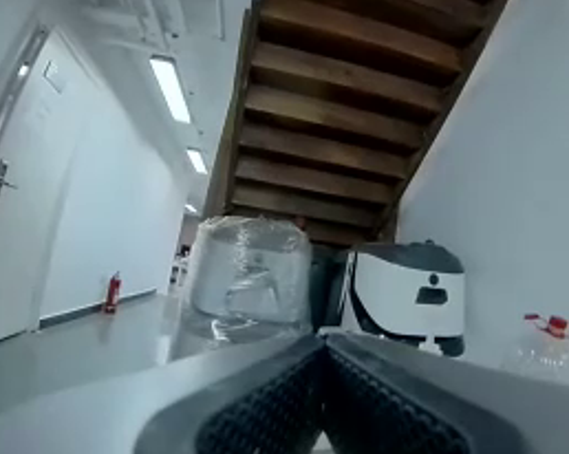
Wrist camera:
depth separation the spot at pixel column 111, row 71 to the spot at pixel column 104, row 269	0.90 m.
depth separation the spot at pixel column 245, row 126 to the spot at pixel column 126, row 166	1.35 m.
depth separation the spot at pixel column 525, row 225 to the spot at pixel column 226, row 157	0.98 m.
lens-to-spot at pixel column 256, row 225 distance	1.42 m.
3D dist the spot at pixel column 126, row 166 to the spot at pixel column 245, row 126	1.98 m.
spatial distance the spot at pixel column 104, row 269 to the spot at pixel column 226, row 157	2.22 m.
